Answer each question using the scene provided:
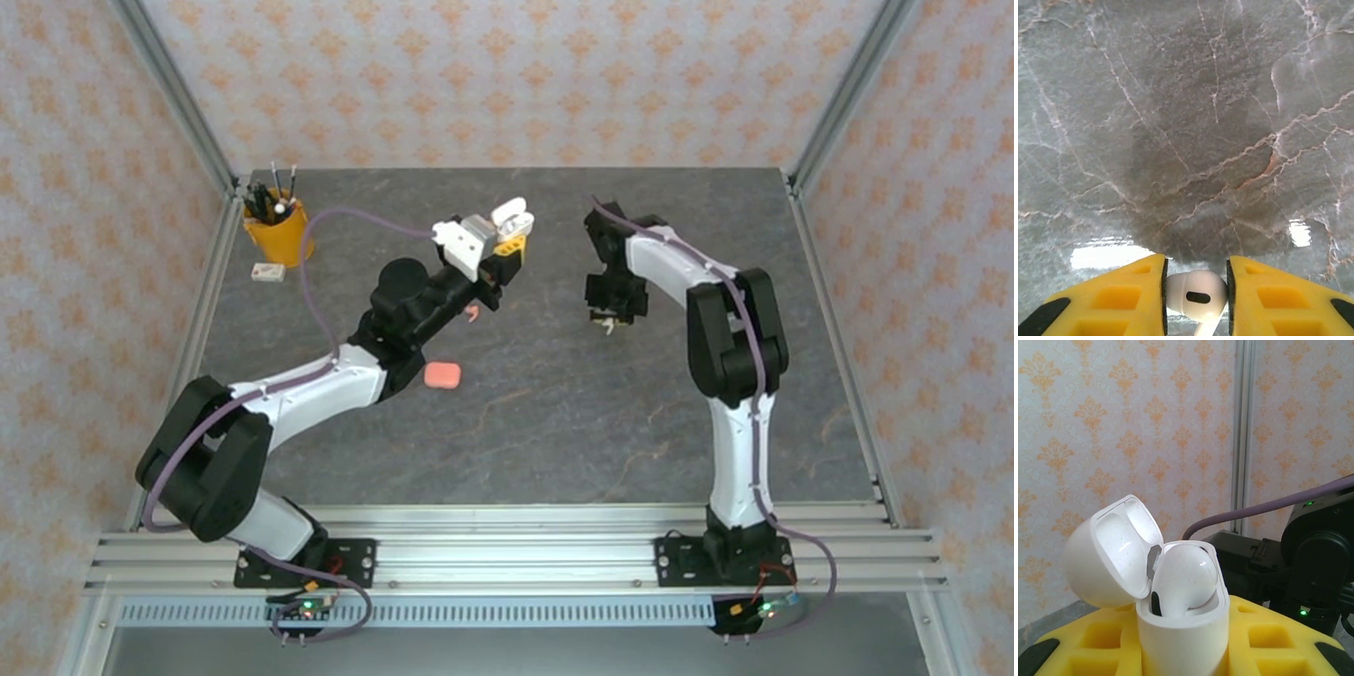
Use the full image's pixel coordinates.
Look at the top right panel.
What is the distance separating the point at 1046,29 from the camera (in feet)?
0.25

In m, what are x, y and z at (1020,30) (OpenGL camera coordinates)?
(-0.046, 0.038, -0.077)

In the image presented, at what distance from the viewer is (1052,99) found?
0.08 meters

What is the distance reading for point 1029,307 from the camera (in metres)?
0.12

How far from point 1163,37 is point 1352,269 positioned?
10.3 cm

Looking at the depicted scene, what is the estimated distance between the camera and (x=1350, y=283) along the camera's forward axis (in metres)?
0.10

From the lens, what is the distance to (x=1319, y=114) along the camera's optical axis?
79 mm

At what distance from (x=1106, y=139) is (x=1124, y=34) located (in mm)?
31

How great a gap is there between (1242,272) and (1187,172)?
0.03 meters

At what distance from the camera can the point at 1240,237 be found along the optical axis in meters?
0.10

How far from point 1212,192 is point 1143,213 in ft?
0.08

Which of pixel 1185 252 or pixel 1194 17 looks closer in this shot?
pixel 1194 17

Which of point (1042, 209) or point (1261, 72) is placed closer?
point (1261, 72)

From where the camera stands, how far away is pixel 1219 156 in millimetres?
86

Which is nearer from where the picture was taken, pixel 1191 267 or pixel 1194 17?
pixel 1194 17

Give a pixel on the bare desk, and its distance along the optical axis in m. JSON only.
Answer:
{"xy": [1203, 126], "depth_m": 0.083}

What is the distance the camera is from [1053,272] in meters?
0.11

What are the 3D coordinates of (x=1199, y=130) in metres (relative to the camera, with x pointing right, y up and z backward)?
(0.004, 0.011, -0.084)
